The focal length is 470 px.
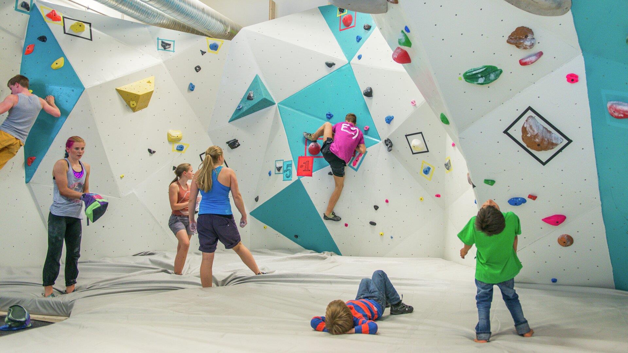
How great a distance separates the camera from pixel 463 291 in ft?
12.7

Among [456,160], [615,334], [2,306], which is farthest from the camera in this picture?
[456,160]

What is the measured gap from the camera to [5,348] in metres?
2.32

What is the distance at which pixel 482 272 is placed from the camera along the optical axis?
2.78m

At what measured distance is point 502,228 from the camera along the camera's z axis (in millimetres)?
2699

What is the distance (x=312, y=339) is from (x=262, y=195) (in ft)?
13.4

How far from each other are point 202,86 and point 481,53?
13.7 ft

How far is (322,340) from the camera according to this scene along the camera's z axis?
2.43m

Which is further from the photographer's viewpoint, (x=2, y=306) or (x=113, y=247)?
(x=113, y=247)

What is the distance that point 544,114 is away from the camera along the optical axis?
10.3 ft

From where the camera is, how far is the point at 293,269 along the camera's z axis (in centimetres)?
498

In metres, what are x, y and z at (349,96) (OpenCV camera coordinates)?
(0.46, -1.03, 6.02)

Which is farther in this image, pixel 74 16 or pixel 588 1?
pixel 74 16

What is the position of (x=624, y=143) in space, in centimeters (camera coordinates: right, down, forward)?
(197, -21, 296)

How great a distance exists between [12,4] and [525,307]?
5.65 meters

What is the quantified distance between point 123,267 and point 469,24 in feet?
13.2

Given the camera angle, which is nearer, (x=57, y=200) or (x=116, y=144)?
(x=57, y=200)

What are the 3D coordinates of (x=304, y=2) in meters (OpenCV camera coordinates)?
(-0.16, -2.74, 7.36)

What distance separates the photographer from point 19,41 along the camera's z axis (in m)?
4.95

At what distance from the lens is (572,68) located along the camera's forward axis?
9.61 ft

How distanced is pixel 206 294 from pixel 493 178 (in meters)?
2.36

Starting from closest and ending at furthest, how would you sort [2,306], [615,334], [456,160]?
[615,334] < [2,306] < [456,160]

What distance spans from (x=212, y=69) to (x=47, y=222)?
2.76m
